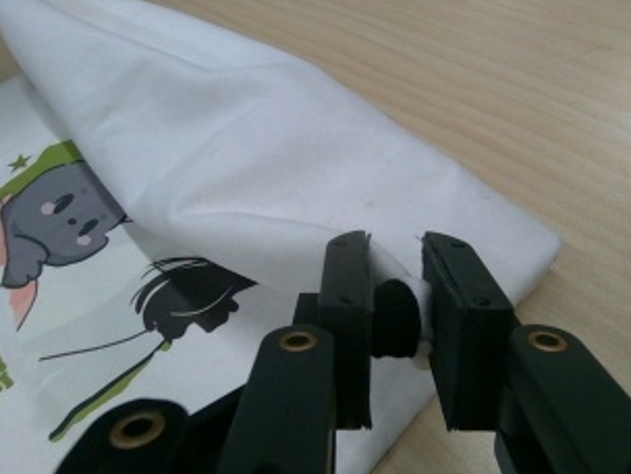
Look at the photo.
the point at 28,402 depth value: 7 inches
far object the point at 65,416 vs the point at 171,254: the point at 171,254
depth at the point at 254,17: 12 inches
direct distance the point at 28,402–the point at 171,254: 3 inches
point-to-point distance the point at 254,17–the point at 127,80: 5 inches
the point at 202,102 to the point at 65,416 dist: 5 inches
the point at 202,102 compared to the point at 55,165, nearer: the point at 202,102
